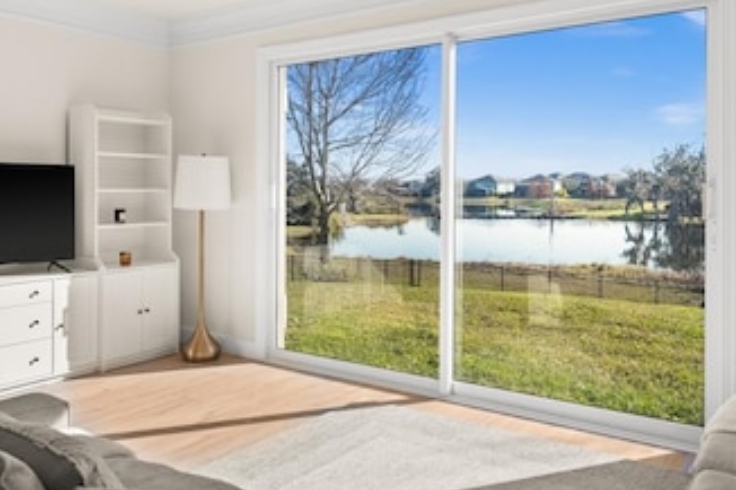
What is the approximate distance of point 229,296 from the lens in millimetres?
5722

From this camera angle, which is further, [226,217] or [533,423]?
[226,217]

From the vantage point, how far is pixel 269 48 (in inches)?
204

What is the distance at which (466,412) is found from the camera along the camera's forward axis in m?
4.39

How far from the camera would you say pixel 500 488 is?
3.30 metres

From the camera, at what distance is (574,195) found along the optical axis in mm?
4118

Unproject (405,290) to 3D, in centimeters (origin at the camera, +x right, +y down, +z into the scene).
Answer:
(25, 29, 489)

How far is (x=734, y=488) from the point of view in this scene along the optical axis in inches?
86.7

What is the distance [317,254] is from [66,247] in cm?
177

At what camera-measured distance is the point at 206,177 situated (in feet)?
17.5

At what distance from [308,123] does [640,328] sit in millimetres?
2680

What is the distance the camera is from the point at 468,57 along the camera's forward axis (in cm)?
443

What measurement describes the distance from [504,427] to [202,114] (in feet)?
11.0

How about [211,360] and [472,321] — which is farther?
[211,360]

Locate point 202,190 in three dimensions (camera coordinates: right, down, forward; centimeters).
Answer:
(-124, -42, 532)

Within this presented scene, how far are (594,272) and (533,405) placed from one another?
34.0 inches

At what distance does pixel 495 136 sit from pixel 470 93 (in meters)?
0.33

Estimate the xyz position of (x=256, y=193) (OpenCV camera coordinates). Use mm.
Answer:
(-856, -409, 5446)

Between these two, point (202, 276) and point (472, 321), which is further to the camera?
point (202, 276)

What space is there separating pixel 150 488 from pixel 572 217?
2.96 meters

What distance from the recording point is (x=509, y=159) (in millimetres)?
4336
